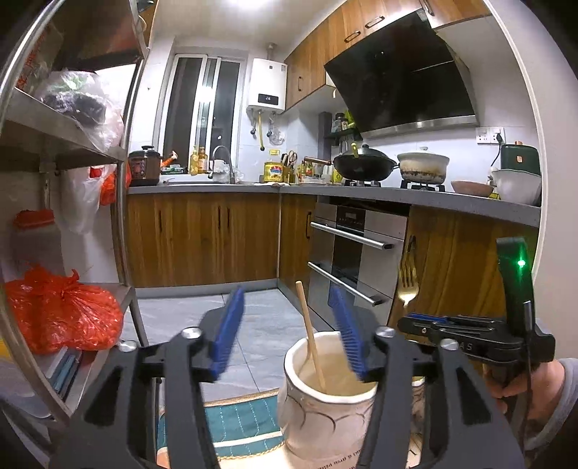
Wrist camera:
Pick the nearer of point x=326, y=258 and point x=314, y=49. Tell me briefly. Point x=326, y=258 and point x=314, y=49 differ in depth, and the closer of them is point x=326, y=258.
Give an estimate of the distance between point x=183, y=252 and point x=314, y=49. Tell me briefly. Point x=314, y=49 lies at a distance from point x=183, y=252 of about 182 cm.
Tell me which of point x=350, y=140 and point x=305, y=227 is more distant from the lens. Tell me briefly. Measured from the camera, the farther of point x=350, y=140 and point x=305, y=227 is point x=350, y=140.
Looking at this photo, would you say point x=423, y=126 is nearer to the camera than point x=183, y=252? Yes
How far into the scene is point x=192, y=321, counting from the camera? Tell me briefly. Looking through the camera, point x=192, y=321 is about 117 cm away.
